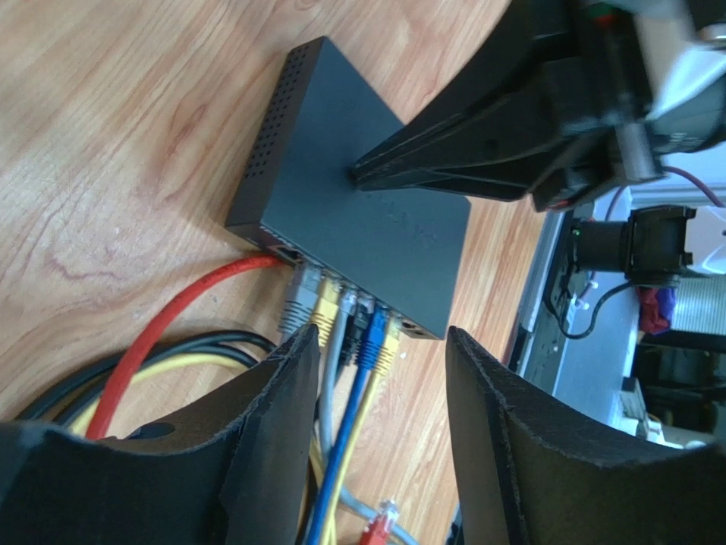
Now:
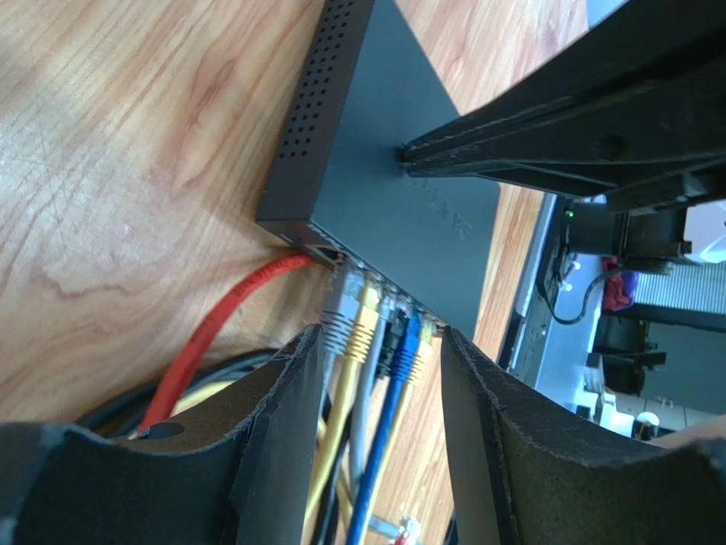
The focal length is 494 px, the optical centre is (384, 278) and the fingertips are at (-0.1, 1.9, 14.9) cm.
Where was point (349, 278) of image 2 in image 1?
[306, 273]
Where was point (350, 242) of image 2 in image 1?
[303, 243]
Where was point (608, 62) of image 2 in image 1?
[480, 84]
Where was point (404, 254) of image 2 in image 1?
[360, 256]
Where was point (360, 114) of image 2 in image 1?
[309, 141]
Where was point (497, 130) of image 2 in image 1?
[414, 144]
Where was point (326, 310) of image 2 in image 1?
[287, 299]
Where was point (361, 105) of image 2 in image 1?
[310, 134]
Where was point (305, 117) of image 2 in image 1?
[264, 145]
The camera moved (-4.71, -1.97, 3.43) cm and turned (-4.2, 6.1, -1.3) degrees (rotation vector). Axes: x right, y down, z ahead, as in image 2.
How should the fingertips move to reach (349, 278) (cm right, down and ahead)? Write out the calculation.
Match in image 1: (306, 273)
Lens distortion: small
With the camera's turn undone = (306, 273) rotated by (4.2, -6.1, 1.3) degrees = (251, 234)
Disparity in x = 251 - 349 = -98 px
Pixels from centre = 251 - 384 = -133 px
Depth = (focal length · move right - pixels from centre · move ahead) / disparity = (494 · (-4.71) - (-133) · 3.43) / (-98) = (-2326.74 - (-456.19)) / (-98) = -1870.55 / (-98) = 19.1 cm
Right of the camera = (x - centre x) · depth / focal length = (349 - 384) · 19.1 / 494 = -1.4 cm
Down from the camera = (y - centre y) · depth / focal length = (278 - 278) · 19.1 / 494 = 0.0 cm
From the fingertips = (right, down, depth) - fingertips = (-1.4, 0.0, 19.1) - (-0.1, 1.9, 14.9) = (-1.3, -1.9, 4.2) cm
If I closed now, would that point be between the fingertips? no
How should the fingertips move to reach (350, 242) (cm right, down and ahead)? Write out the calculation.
Match in image 1: (303, 243)
Lens distortion: small
With the camera's turn undone = (303, 243) rotated by (4.2, -6.1, 1.3) degrees = (248, 203)
Disparity in x = 248 - 350 = -102 px
Pixels from centre = 248 - 384 = -136 px
Depth = (focal length · move right - pixels from centre · move ahead) / disparity = (494 · (-4.71) - (-136) · 3.43) / (-102) = (-2326.74 - (-466.48)) / (-102) = -1860.26 / (-102) = 18.2 cm
Right of the camera = (x - centre x) · depth / focal length = (350 - 384) · 18.2 / 494 = -1.3 cm
Down from the camera = (y - centre y) · depth / focal length = (242 - 278) · 18.2 / 494 = -1.3 cm
From the fingertips = (right, down, depth) - fingertips = (-1.3, -1.3, 18.2) - (-0.1, 1.9, 14.9) = (-1.2, -3.2, 3.3) cm
If I closed now, would that point be between the fingertips? no
